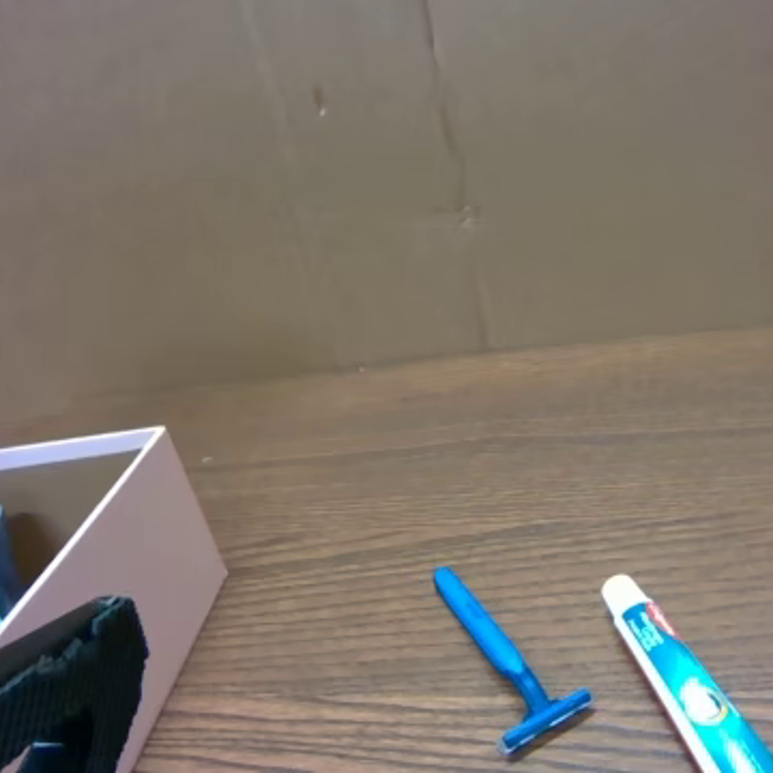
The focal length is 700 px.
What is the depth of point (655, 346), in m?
0.596
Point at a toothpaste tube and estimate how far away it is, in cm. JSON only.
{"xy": [711, 741], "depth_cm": 25.0}
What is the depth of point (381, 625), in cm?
35.7
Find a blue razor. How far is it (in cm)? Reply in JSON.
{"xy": [548, 711], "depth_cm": 28.3}
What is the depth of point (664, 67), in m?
0.520
